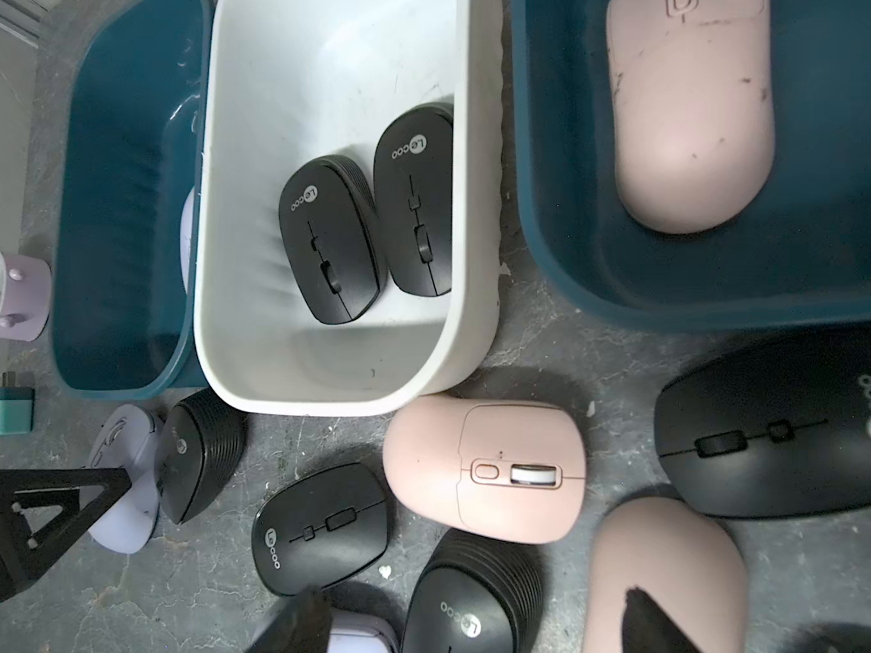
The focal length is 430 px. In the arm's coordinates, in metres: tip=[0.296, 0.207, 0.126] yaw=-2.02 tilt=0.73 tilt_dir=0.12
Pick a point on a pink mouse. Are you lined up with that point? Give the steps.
Pink mouse: at (482, 462)
Where the gripper would land if it went straight down: (590, 512)
Offset right in the image ≈ -0.039 m
Offset up in the image ≈ 0.022 m
Image right, in the arm's axes = (cos(yaw), sin(yaw)) = (cos(-2.02), sin(-2.02)) = (-0.434, -0.901)
Image up, in the arm's axes = (-sin(yaw), cos(yaw)) = (0.901, -0.434)
Move = offset right × image right + offset up × image up = -0.039 × (-0.434, -0.901) + 0.022 × (0.901, -0.434) = (0.037, 0.026) m
Target = tip + move = (0.296, 0.207) + (0.037, 0.026) = (0.333, 0.233) m
Distance to move = √(0.037² + 0.026²) = 0.045 m
Lined up (within 0.02 m)? 0.045 ≥ 0.02, so no
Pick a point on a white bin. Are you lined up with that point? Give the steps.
White bin: at (329, 54)
Where the gripper would land if it went straight down: (590, 512)
Offset right in the image ≈ -0.157 m
Offset up in the image ≈ 0.259 m
Image right, in the arm's axes = (cos(yaw), sin(yaw)) = (cos(-2.02), sin(-2.02)) = (-0.434, -0.901)
Image up, in the arm's axes = (-sin(yaw), cos(yaw)) = (0.901, -0.434)
Move = offset right × image right + offset up × image up = -0.157 × (-0.434, -0.901) + 0.259 × (0.901, -0.434) = (0.301, 0.029) m
Target = tip + move = (0.296, 0.207) + (0.301, 0.029) = (0.597, 0.236) m
Distance to move = √(0.301² + 0.029²) = 0.302 m
Lined up (within 0.02 m)? 0.302 ≥ 0.02, so no
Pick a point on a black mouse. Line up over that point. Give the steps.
Black mouse: at (478, 595)
Where the gripper would land if it went straight down: (590, 512)
Offset right in the image ≈ -0.044 m
Offset up in the image ≈ -0.031 m
Image right, in the arm's axes = (cos(yaw), sin(yaw)) = (cos(-2.02), sin(-2.02)) = (-0.434, -0.901)
Image up, in the arm's axes = (-sin(yaw), cos(yaw)) = (0.901, -0.434)
Move = offset right × image right + offset up × image up = -0.044 × (-0.434, -0.901) + (-0.031) × (0.901, -0.434) = (-0.009, 0.053) m
Target = tip + move = (0.296, 0.207) + (-0.009, 0.053) = (0.287, 0.260) m
Distance to move = √((-0.009)² + 0.053²) = 0.054 m
Lined up before the move (within 0.02 m)? 0.054 ≥ 0.02, so no
